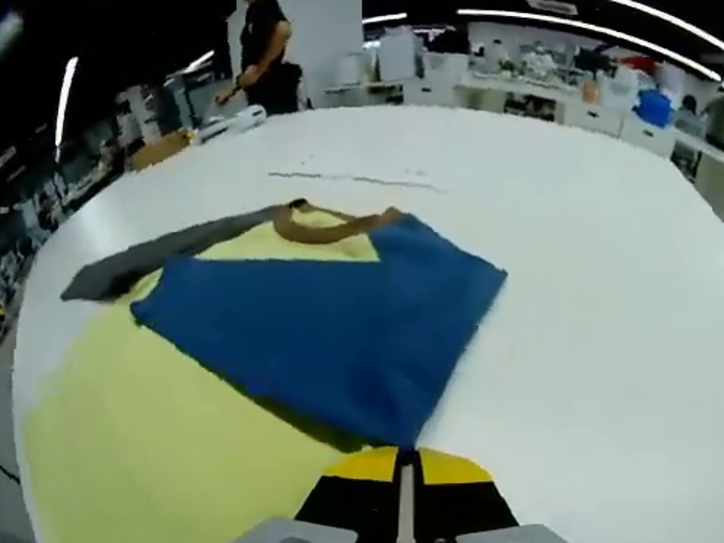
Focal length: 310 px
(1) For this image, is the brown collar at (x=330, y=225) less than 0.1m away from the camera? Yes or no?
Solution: no
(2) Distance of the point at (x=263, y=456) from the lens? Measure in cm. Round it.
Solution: 13cm
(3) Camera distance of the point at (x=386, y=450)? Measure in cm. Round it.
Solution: 10cm
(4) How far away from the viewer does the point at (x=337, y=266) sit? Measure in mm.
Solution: 227mm
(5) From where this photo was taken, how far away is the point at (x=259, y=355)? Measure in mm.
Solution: 176mm
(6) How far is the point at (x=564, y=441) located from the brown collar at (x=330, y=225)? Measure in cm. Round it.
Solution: 24cm
